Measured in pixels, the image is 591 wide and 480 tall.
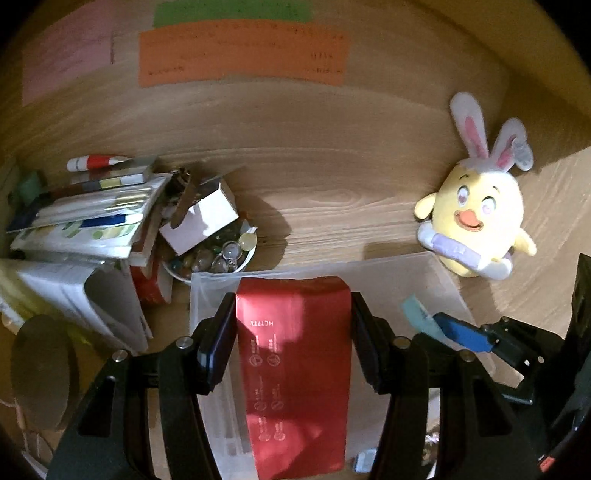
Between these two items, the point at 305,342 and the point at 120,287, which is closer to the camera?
the point at 305,342

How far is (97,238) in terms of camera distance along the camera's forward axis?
0.394 feet

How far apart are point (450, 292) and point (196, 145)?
0.31 m

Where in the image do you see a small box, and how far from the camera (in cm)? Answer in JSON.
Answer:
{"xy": [204, 221], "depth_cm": 19.9}

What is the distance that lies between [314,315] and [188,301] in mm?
196

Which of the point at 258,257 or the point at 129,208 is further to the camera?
the point at 258,257

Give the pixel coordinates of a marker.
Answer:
(96, 162)

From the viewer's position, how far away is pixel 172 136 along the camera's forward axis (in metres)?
0.20

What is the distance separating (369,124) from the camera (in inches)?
9.64

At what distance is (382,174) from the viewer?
0.999 ft

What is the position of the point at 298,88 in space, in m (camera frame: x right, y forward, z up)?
(0.003, 0.199, 0.153)

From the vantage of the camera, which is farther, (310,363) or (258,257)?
(258,257)

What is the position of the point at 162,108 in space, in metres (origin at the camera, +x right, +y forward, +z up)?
(-0.131, 0.175, 0.130)

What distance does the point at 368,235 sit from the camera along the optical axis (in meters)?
0.36

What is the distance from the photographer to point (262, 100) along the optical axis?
200 mm

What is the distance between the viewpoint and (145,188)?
0.529 ft

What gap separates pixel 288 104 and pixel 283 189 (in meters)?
0.11

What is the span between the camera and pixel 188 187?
18.1cm

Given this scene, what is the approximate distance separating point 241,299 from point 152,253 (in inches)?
6.05
